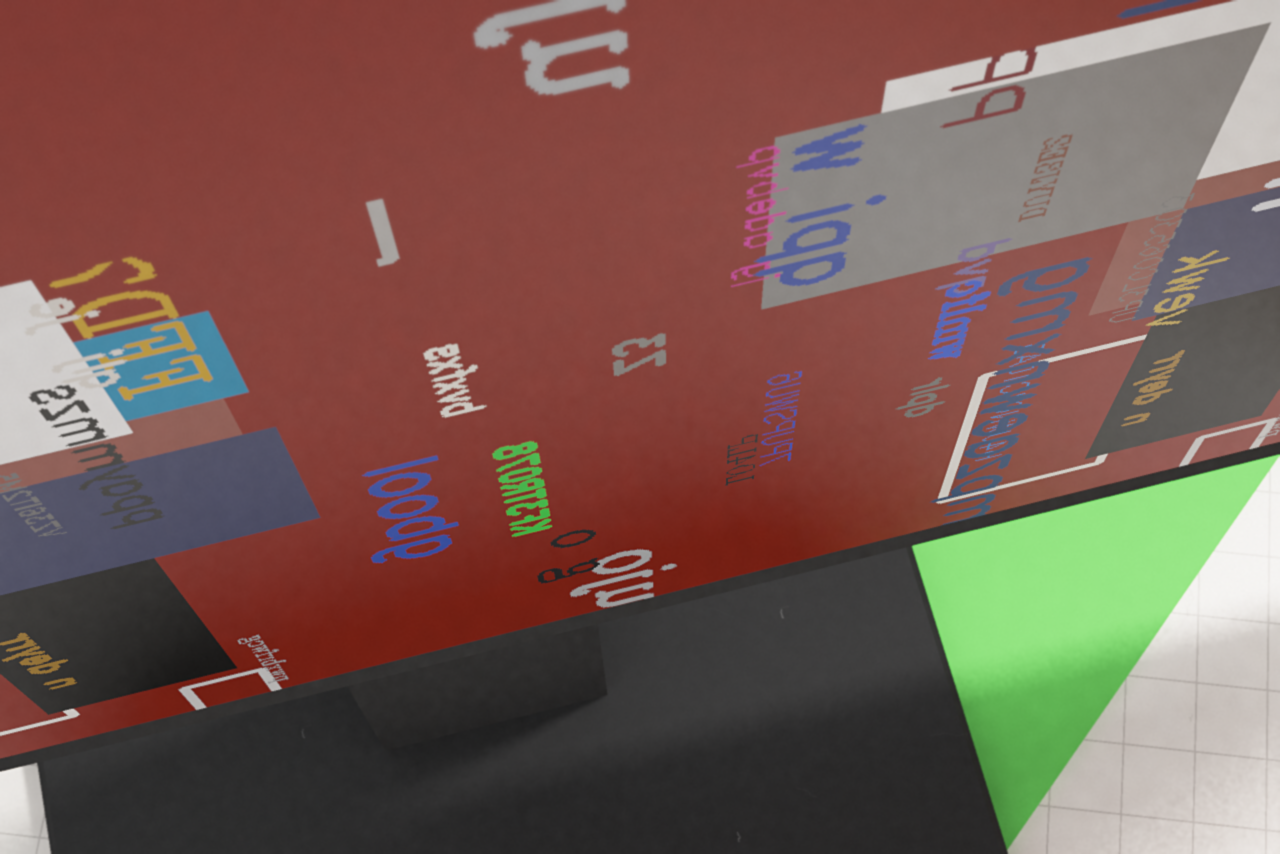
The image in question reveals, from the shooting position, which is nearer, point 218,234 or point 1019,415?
point 218,234

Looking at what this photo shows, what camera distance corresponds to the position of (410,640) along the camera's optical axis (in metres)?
0.41

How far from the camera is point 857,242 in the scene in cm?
28.9

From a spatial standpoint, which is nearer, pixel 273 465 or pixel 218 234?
pixel 218 234

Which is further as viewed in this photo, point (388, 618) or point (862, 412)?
point (388, 618)

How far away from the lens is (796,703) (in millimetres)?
520

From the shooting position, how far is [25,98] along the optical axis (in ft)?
0.69

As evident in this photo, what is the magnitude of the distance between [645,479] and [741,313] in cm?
6.0

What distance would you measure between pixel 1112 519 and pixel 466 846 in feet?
0.59

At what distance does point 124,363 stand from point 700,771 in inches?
10.79

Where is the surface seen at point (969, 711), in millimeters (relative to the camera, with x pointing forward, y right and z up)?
(529, 81, -70)

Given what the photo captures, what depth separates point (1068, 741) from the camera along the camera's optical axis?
525mm

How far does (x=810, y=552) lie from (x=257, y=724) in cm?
16.9

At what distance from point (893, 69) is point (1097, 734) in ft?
1.03

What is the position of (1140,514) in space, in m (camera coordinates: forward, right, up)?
(0.546, 0.127, -0.022)

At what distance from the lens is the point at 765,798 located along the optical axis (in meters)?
0.51

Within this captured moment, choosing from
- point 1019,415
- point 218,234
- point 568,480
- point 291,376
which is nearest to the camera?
point 218,234

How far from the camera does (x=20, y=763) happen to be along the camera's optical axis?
1.371ft

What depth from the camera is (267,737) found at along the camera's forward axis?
1.704 feet

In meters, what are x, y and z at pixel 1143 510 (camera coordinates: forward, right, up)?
(0.546, 0.128, -0.021)

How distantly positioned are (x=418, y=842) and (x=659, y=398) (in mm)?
220

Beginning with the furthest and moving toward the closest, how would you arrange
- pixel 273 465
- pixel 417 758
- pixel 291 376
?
pixel 417 758, pixel 273 465, pixel 291 376

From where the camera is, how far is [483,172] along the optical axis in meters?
0.25
